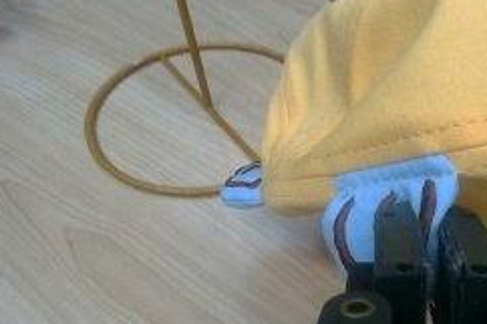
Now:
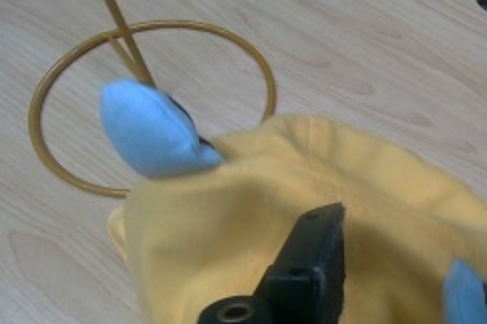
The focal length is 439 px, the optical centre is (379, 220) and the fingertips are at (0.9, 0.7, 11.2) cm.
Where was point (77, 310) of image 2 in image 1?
[135, 303]
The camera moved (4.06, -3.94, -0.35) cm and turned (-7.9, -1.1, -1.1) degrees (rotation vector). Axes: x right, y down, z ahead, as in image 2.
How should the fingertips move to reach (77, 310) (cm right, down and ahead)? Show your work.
In image 1: (135, 303)
Lens distortion: small
Without the rotation = (135, 303) rotated by (7.9, 1.1, 1.1) degrees = (149, 237)
Disparity in y = 237 - 310 = -73 px
Pixels from centre = 237 - 220 = 17 px
Depth = (focal length * move down - pixels from centre * move ahead) / disparity = (439 * (-3.94) - 17 * (-0.35)) / (-73) = (-1729.66 - (-5.95)) / (-73) = -1723.71 / (-73) = 23.6 cm
Right of the camera ≈ -16.4 cm
Down from the camera ≈ 4.9 cm
Offset = (right, down, depth) - fingertips = (-16.4, 4.9, 23.6) - (0.9, 0.7, 11.2) = (-17.3, 4.2, 12.4) cm
Would the fingertips close on that exact spot? no
